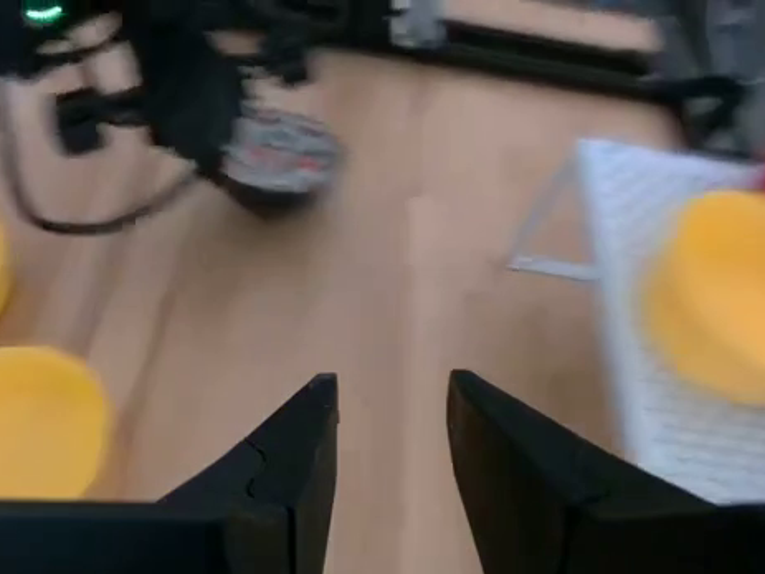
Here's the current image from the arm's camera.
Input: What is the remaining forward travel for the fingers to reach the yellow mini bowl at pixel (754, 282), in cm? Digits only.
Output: 19.5
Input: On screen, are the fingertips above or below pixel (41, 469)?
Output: above
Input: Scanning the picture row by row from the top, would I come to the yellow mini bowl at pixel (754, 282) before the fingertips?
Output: yes
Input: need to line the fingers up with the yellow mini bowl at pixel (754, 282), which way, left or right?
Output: right
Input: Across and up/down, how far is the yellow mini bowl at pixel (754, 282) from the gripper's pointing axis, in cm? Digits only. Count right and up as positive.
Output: [23.0, -4.1]
